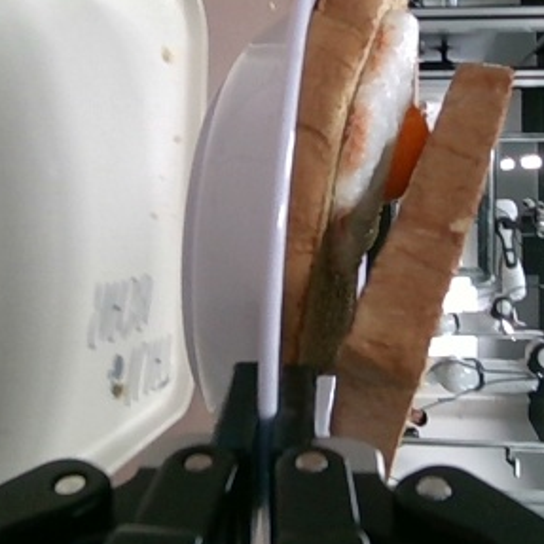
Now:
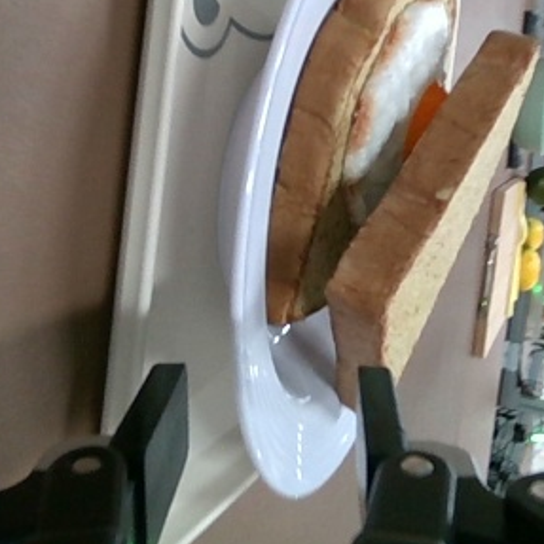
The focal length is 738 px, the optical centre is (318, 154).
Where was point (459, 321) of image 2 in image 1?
hidden
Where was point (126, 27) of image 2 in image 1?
out of view
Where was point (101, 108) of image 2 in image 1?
out of view
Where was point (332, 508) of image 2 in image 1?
out of view
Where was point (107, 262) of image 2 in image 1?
out of view
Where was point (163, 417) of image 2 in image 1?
on the gripper
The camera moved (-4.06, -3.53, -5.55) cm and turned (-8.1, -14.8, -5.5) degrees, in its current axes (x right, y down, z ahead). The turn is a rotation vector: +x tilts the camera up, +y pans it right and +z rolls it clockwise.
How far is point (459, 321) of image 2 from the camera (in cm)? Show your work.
Same point in image 1: hidden, so can't triangulate
Depth by eye ≈ 83.8 cm
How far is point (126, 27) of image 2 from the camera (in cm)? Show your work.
Same point in image 1: out of view, so can't triangulate
Depth by eye ≈ 19.5 cm
